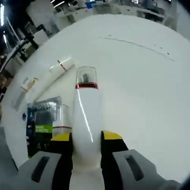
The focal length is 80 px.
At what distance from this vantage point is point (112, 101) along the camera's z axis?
15.0 cm

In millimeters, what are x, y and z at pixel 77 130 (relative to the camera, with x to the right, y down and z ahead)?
(-22, 45, 98)

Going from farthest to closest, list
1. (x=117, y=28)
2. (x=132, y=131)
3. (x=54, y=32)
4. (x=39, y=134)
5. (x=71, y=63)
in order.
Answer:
(x=54, y=32) > (x=117, y=28) > (x=71, y=63) > (x=39, y=134) > (x=132, y=131)

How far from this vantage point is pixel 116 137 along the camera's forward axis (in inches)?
3.40

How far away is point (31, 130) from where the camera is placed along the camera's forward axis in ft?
0.487

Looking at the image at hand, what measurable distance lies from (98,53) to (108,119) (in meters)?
0.181

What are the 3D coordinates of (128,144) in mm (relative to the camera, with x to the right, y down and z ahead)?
(56, 79, 109)

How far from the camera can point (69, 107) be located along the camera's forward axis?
0.160 m

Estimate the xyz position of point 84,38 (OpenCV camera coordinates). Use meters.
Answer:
(-0.039, -0.242, 0.297)

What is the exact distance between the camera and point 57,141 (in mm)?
74

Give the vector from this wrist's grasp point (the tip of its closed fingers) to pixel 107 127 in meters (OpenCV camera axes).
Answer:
(0.023, -0.003, 0.003)

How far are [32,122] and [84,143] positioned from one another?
0.157m

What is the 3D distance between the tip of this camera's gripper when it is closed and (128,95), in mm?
87

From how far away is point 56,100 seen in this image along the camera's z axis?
17.5 cm

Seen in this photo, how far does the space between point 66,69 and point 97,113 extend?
156 millimetres

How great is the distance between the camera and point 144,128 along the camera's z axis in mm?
115

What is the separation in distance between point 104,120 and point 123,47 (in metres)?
0.212

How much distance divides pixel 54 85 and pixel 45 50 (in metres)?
0.308

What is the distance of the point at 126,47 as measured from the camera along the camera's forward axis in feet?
0.698

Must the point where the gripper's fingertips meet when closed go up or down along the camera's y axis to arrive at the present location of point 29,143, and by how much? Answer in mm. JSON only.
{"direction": "down", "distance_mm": 65}

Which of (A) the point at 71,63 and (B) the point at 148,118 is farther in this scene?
(A) the point at 71,63

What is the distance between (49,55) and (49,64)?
2.93 inches

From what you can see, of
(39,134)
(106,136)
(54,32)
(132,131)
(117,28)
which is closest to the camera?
(106,136)

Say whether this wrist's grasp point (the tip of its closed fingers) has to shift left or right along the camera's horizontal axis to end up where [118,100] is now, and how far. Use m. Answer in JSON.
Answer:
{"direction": "right", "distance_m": 0.043}

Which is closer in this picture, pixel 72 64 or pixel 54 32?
pixel 72 64

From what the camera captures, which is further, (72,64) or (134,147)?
(72,64)

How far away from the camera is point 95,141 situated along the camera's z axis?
0.091 metres
